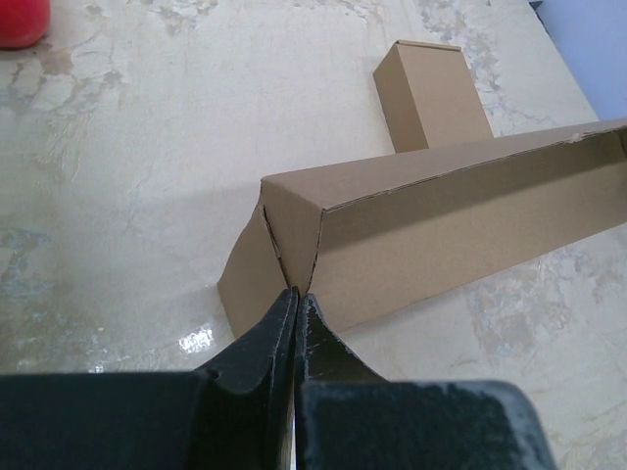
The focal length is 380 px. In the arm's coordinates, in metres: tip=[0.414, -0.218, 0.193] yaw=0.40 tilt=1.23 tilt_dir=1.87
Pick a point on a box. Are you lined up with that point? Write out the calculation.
Box: pixel (432, 107)
Where the gripper would land, going straight down: (242, 346)
Offset right in the picture ≈ 0.174 m
Offset up in the picture ≈ 0.244 m
Picture right, in the arm's axes = (cos(yaw), sin(yaw)) = (cos(0.40), sin(0.40)) = (0.921, 0.389)
Picture up, in the arm's axes = (-sin(yaw), cos(yaw)) = (-0.389, 0.921)
Move = offset right · picture right + offset up · picture up = 0.174 · (0.921, 0.389) + 0.244 · (-0.389, 0.921) = (0.065, 0.292) m
Goal = tip + move = (0.414, -0.218) + (0.065, 0.292) = (0.479, 0.074) m
Length of the move = √(0.065² + 0.292²) = 0.299 m
Lined up (within 0.02 m)? 0.299 ≥ 0.02, so no
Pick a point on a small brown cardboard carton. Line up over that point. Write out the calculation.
Small brown cardboard carton: pixel (379, 234)
Where the gripper would land, going straight down: (242, 346)
Offset right in the picture ≈ 0.052 m
Offset up in the picture ≈ 0.045 m
Picture right, in the arm's axes = (cos(yaw), sin(yaw)) = (cos(0.40), sin(0.40)) = (0.921, 0.389)
Picture up, in the arm's axes = (-sin(yaw), cos(yaw)) = (-0.389, 0.921)
Move = offset right · picture right + offset up · picture up = 0.052 · (0.921, 0.389) + 0.045 · (-0.389, 0.921) = (0.030, 0.062) m
Goal = tip + move = (0.414, -0.218) + (0.030, 0.062) = (0.444, -0.156) m
Length of the move = √(0.030² + 0.062²) = 0.069 m
Lined up before moving (within 0.02 m)? 0.069 ≥ 0.02, so no
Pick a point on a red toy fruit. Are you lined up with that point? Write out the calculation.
Red toy fruit: pixel (18, 36)
Where the gripper would land, going straight down: (242, 346)
Offset right in the picture ≈ -0.205 m
Offset up in the picture ≈ 0.237 m
Picture right, in the arm's axes = (cos(yaw), sin(yaw)) = (cos(0.40), sin(0.40)) = (0.921, 0.389)
Picture up, in the arm's axes = (-sin(yaw), cos(yaw)) = (-0.389, 0.921)
Move = offset right · picture right + offset up · picture up = -0.205 · (0.921, 0.389) + 0.237 · (-0.389, 0.921) = (-0.281, 0.139) m
Goal = tip + move = (0.414, -0.218) + (-0.281, 0.139) = (0.133, -0.079) m
Length of the move = √((-0.281)² + 0.139²) = 0.313 m
Lined up (within 0.02 m)? 0.313 ≥ 0.02, so no
